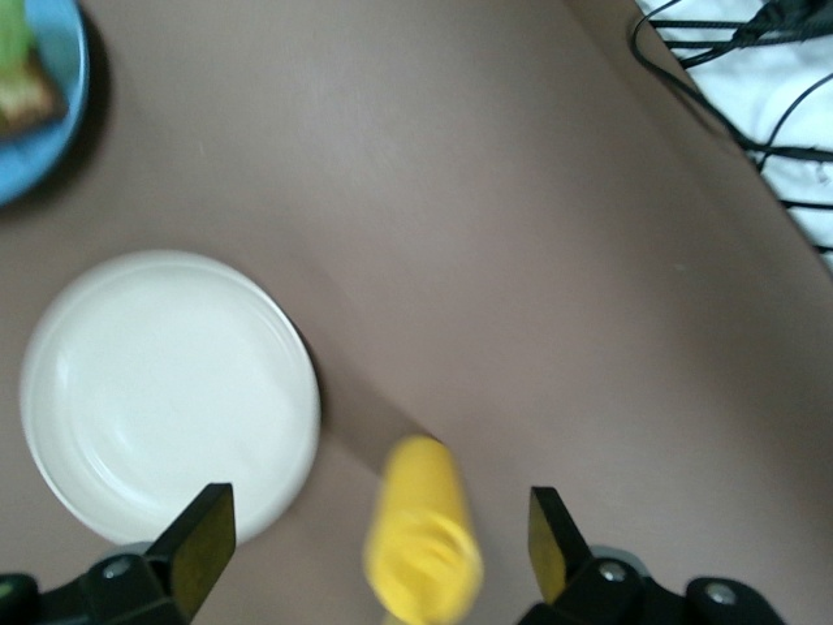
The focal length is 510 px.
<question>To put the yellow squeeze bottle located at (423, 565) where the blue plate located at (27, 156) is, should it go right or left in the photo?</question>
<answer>Left</answer>
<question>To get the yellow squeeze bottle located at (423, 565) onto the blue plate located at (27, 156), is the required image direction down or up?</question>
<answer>Up</answer>
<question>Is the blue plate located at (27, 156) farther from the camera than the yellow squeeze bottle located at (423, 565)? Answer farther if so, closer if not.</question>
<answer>Farther</answer>
